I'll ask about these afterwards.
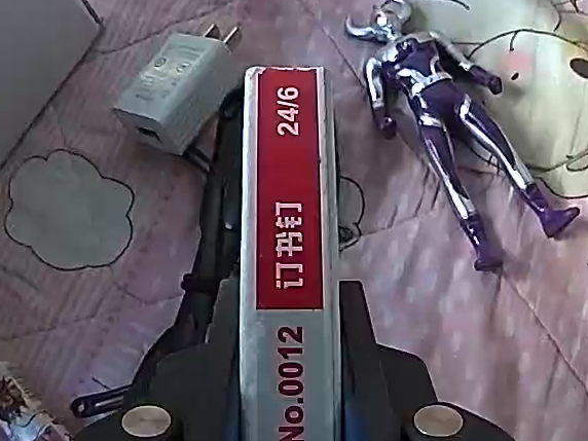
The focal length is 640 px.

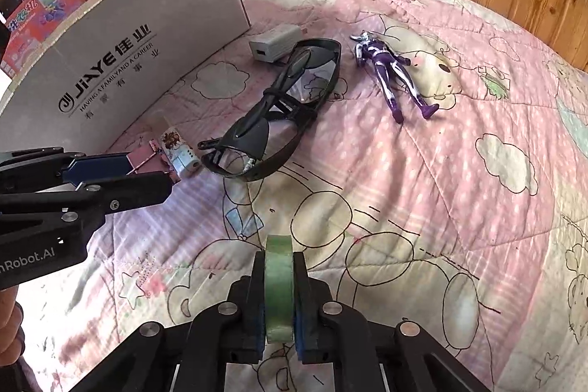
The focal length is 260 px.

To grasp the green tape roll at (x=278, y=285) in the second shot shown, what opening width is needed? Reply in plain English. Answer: Just about 0.011 meters.
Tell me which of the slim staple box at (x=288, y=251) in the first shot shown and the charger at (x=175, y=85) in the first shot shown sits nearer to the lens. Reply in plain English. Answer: Pretty sure it's the slim staple box.
